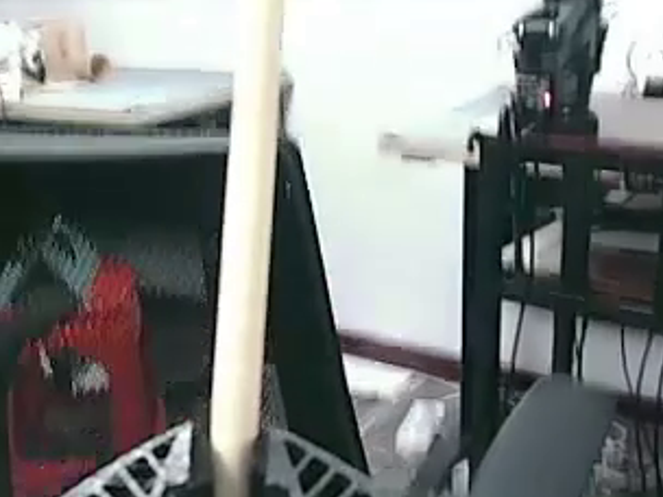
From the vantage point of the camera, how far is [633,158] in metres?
1.100

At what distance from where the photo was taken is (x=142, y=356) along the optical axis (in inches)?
19.19

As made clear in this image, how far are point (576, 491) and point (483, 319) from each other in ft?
2.129

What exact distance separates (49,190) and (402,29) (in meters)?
1.806

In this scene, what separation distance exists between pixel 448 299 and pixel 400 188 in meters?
0.279

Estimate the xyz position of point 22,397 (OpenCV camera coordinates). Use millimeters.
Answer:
(-169, 82, 534)

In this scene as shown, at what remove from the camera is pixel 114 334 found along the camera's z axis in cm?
48.2

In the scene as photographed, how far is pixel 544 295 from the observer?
123.7 cm

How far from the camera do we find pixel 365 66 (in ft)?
7.290

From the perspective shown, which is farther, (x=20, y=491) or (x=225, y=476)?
(x=20, y=491)

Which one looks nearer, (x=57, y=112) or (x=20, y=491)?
(x=20, y=491)

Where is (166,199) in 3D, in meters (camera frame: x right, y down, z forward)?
(-0.068, -0.020, 0.407)

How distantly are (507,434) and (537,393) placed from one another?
71 millimetres

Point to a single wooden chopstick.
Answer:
[245, 164]

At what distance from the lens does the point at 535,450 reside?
745 millimetres

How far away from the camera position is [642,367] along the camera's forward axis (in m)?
1.740

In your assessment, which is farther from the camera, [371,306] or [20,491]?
[371,306]

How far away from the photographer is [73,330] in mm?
487
